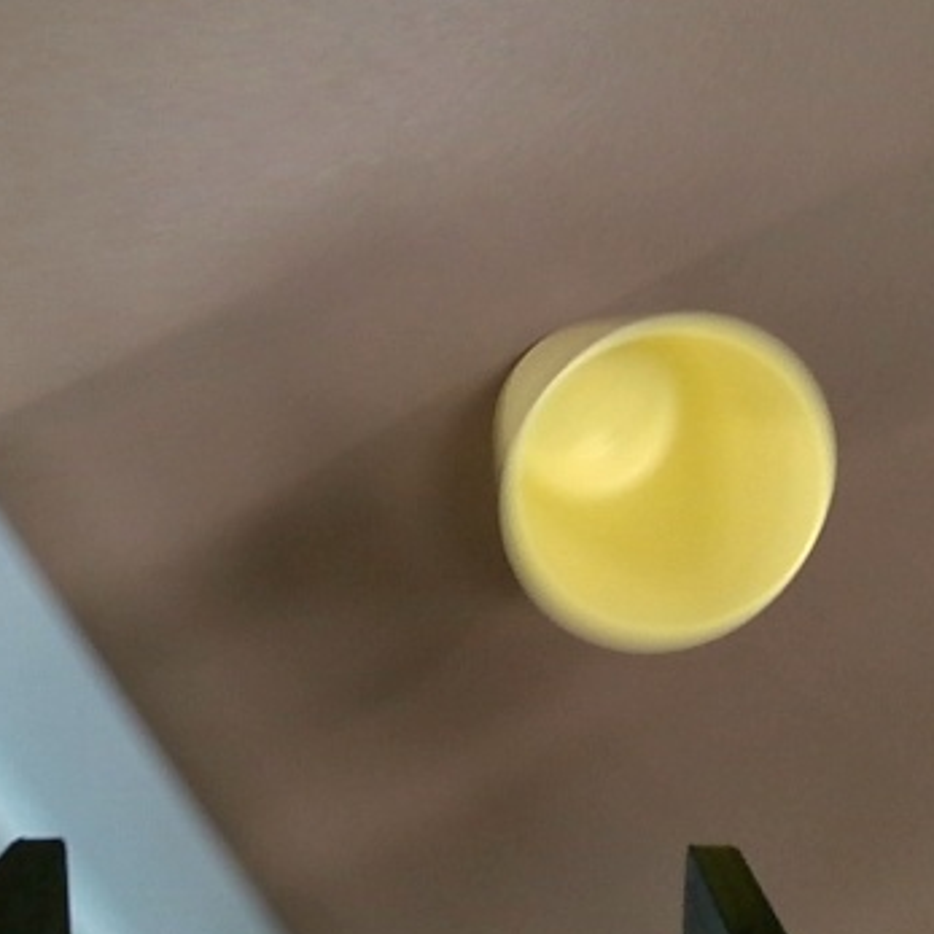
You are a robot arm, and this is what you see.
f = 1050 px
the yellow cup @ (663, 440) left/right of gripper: right
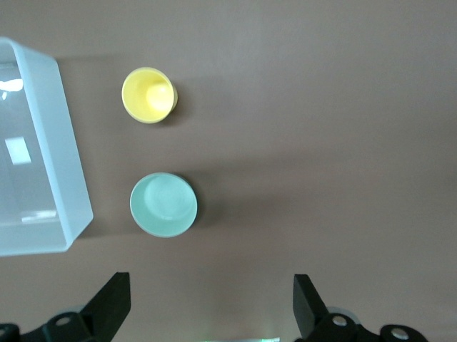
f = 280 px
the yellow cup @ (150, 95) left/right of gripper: left
